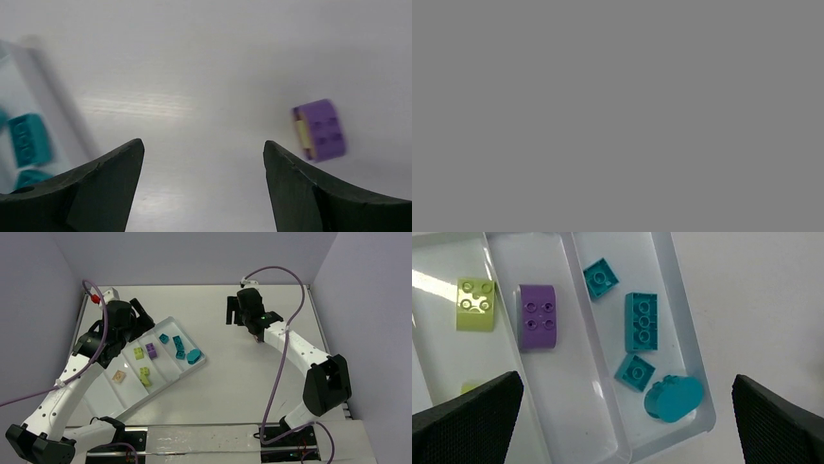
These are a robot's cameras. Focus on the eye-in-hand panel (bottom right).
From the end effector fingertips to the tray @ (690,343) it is 29 cm.
